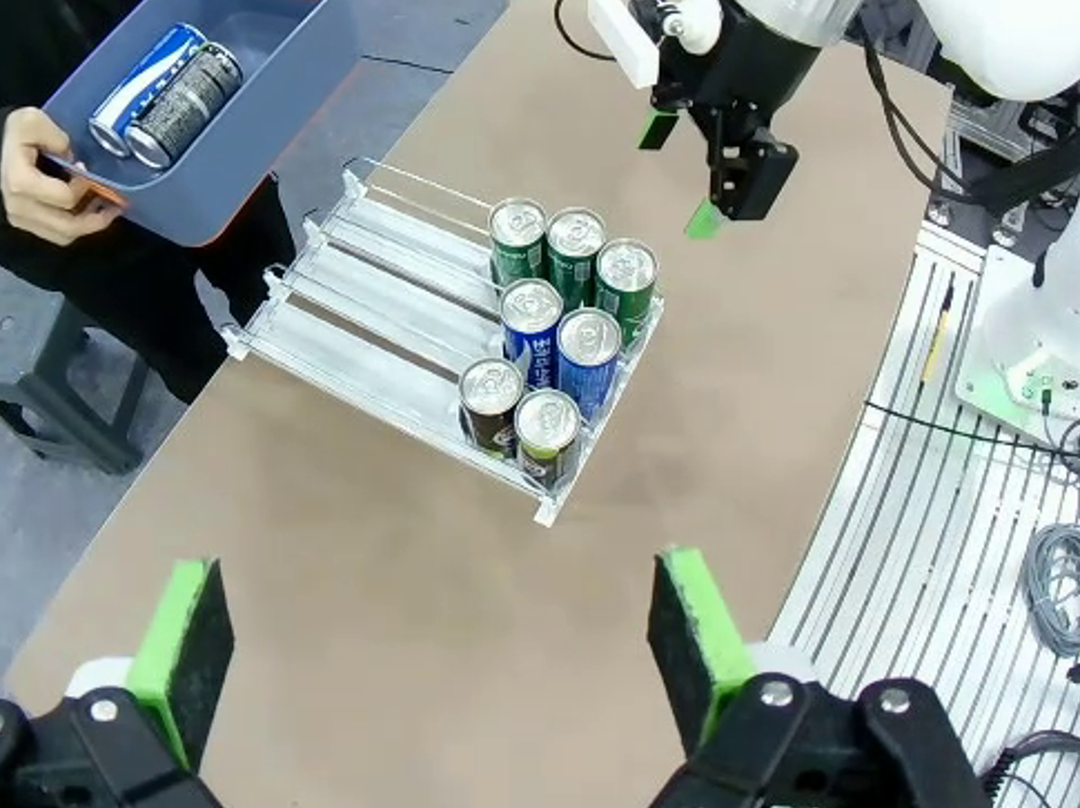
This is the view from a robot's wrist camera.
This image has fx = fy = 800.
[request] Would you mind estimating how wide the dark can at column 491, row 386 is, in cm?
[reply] Best guess: 4.4 cm.
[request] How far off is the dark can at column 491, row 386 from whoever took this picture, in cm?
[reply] Looks like 63.8 cm.
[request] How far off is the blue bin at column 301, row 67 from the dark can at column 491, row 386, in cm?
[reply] About 31.3 cm.
